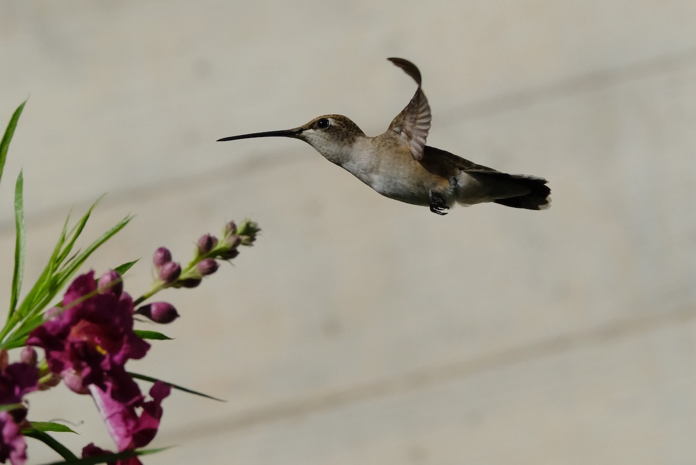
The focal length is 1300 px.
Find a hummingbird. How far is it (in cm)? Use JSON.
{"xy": [413, 161], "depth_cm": 36.8}
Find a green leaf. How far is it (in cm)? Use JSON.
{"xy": [18, 244], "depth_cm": 29.4}
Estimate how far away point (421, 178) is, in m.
0.367
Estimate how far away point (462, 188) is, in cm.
38.0
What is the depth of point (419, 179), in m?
0.366
